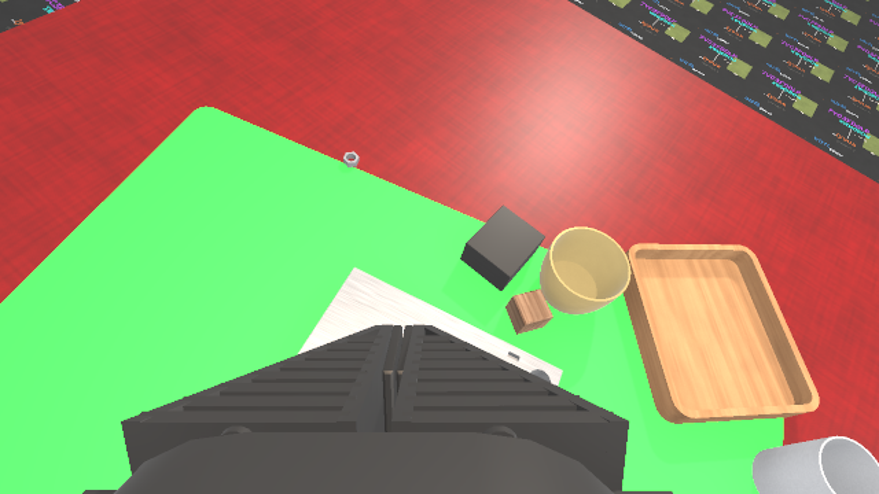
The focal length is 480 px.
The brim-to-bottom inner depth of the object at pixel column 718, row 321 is 0.7 inches.
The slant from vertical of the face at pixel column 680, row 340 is 90°.
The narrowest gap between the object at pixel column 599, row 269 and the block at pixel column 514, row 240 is 0.4 inches.
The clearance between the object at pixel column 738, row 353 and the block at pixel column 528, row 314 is 3.2 inches.
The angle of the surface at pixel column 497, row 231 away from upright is 90°.
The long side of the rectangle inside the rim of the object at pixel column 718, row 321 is 5.5 inches.
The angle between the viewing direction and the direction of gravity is 31°.
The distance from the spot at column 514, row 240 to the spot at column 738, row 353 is 8.5 inches.
